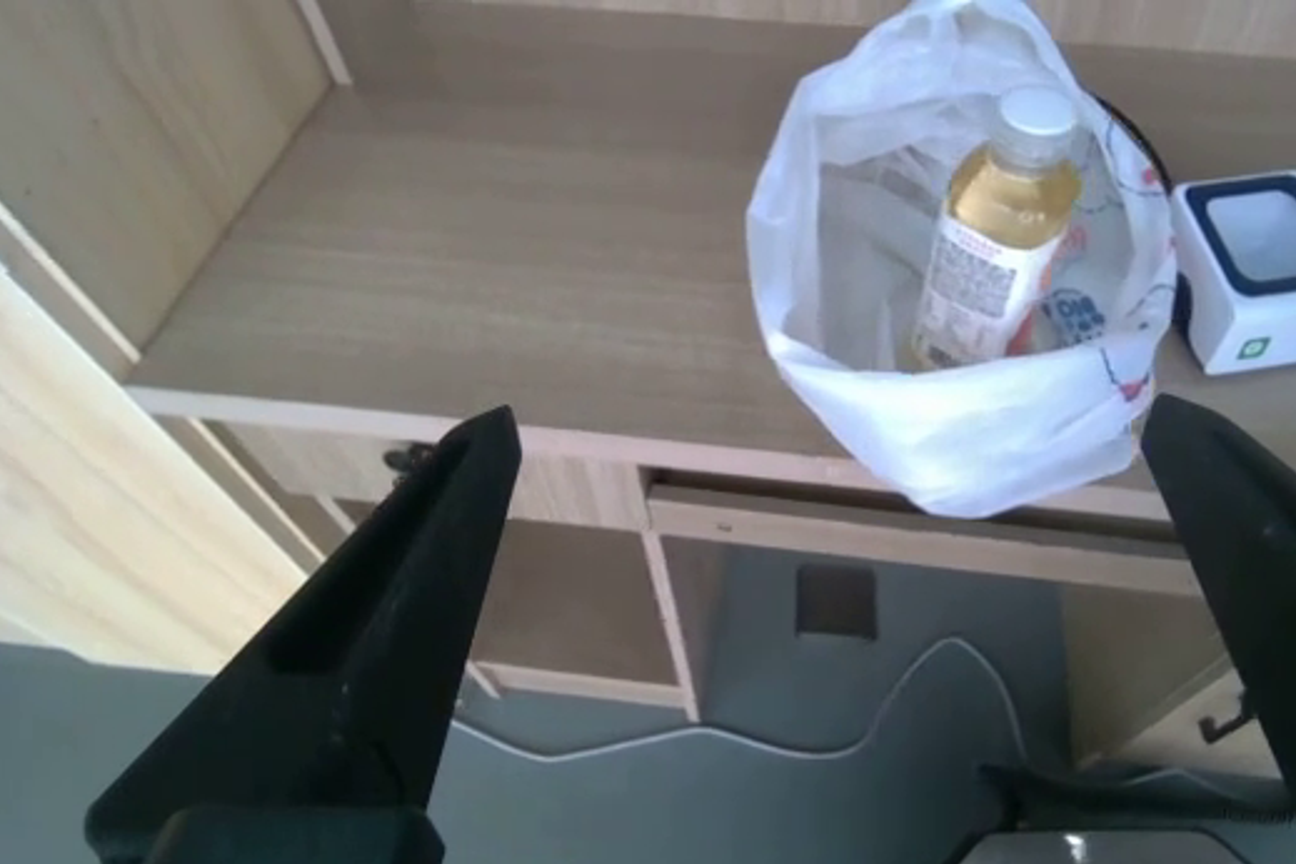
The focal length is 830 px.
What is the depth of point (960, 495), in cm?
42.8
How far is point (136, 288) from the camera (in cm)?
51.5
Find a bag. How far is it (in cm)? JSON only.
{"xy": [987, 435], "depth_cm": 40.6}
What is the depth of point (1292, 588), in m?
0.09
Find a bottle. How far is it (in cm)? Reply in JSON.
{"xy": [1015, 183], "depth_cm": 39.6}
